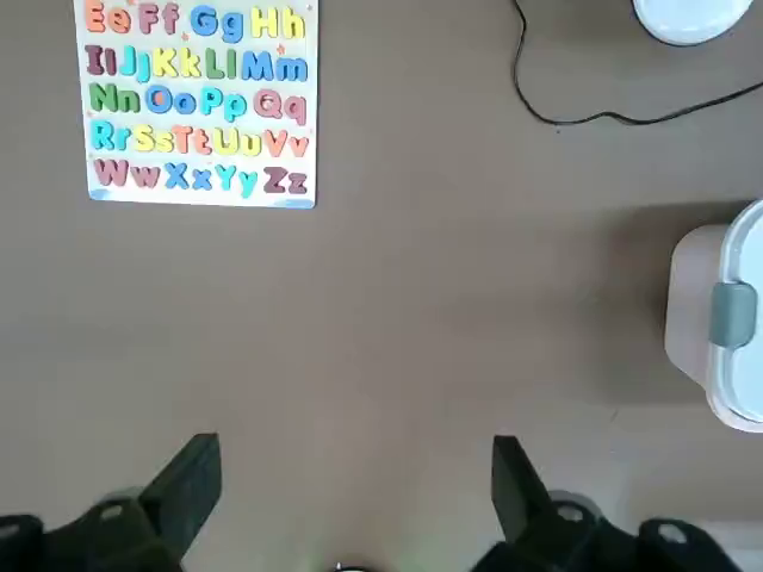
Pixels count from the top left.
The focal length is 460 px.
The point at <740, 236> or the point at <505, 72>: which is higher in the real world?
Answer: the point at <740, 236>
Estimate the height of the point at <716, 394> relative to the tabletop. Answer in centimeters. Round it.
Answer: 14 centimeters
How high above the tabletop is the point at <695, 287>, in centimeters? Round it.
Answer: 9 centimeters
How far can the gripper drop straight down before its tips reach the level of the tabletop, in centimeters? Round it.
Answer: 47 centimeters
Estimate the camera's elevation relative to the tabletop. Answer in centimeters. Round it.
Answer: 61 centimeters
